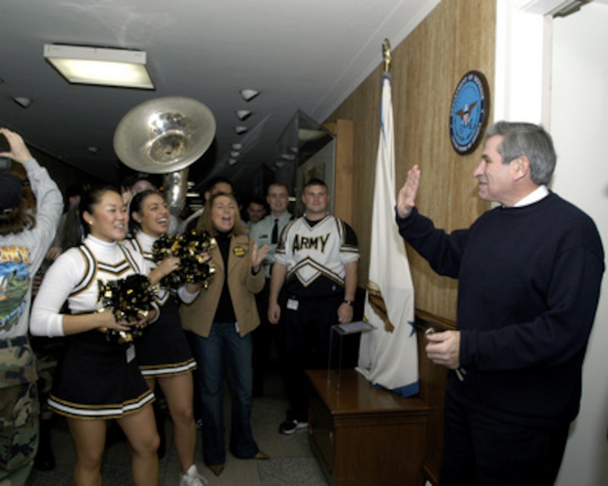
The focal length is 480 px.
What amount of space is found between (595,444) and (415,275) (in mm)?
1276

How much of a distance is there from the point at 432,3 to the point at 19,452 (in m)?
3.08

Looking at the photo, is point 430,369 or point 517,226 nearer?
point 517,226

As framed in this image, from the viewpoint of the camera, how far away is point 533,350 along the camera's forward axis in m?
1.44

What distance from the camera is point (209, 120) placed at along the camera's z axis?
350 centimetres

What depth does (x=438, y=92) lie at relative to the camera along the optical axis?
2.80 m

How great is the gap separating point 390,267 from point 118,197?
1604 millimetres

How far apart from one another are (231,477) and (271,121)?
4404mm

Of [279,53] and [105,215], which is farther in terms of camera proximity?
[279,53]

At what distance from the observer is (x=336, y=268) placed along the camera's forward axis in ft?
11.1

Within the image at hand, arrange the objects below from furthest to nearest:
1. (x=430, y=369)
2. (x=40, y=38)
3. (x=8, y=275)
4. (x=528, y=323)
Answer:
(x=40, y=38), (x=430, y=369), (x=8, y=275), (x=528, y=323)

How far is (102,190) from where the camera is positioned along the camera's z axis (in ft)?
7.00

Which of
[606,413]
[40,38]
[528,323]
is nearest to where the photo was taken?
[528,323]

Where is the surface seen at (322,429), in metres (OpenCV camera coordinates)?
(0.11, 1.09, 2.81)

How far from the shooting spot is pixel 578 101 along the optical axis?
7.41 ft

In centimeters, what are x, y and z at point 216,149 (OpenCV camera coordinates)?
(-145, -156, 803)

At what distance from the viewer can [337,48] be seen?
371cm

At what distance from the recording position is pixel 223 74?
14.6 feet

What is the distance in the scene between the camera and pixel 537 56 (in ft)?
6.97

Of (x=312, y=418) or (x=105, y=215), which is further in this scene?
(x=312, y=418)

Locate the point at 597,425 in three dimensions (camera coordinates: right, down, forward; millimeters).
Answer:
(1367, 854, 2252)

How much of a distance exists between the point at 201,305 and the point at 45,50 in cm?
250

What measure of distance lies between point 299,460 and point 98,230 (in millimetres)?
1915
